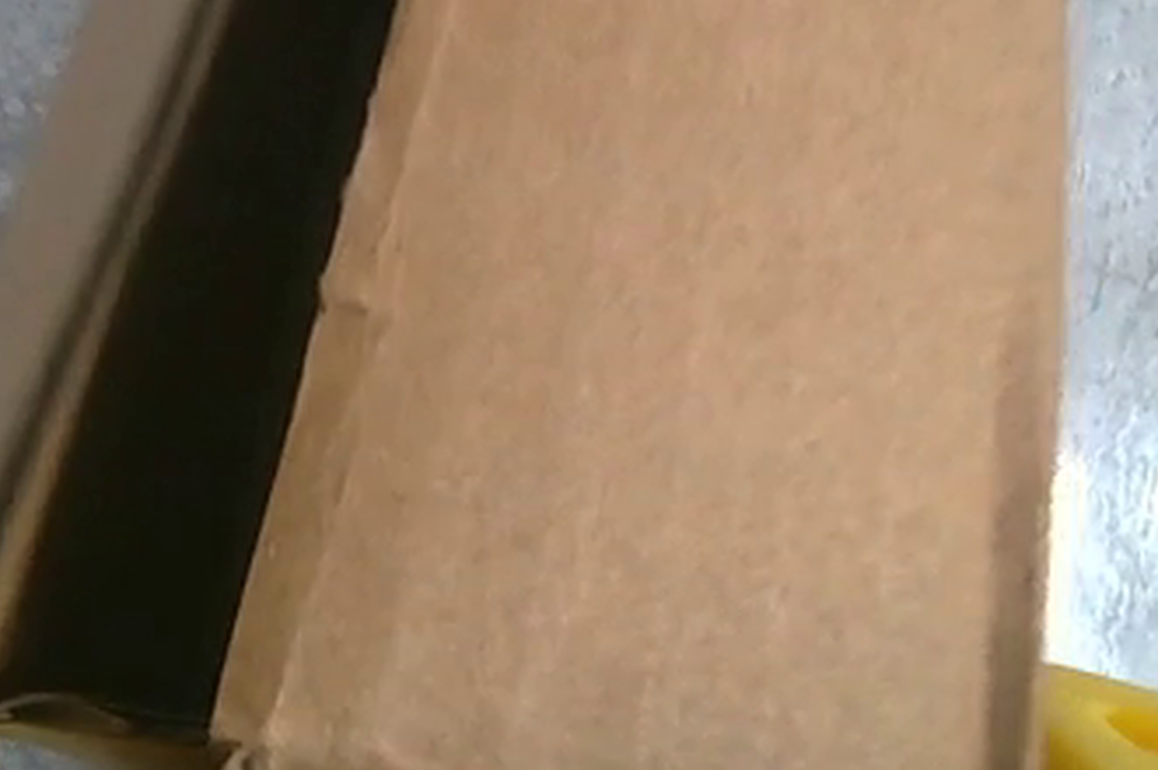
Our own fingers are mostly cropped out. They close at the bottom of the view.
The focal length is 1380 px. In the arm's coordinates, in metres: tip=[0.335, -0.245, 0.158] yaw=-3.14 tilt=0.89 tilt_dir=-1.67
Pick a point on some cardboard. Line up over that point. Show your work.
Cardboard: pixel (491, 470)
Where the gripper would land: (470, 742)
Error right in the picture ≈ -0.002 m
Error up in the picture ≈ 0.012 m
Picture right, in the arm's axes = (cos(yaw), sin(yaw)) = (cos(-3.14), sin(-3.14)) = (-1.000, -0.002)
Picture up, in the arm's axes = (-sin(yaw), cos(yaw)) = (0.002, -1.000)
Move = error right · picture right + error up · picture up = -0.002 · (-1.000, -0.002) + 0.012 · (0.002, -1.000) = (0.002, -0.012) m
New position = tip + move = (0.335, -0.245) + (0.002, -0.012) = (0.337, -0.257) m
Distance to move = √(0.002² + (-0.012)²) = 0.012 m
Lined up already (within 0.02 m)? 0.012 < 0.02, so yes
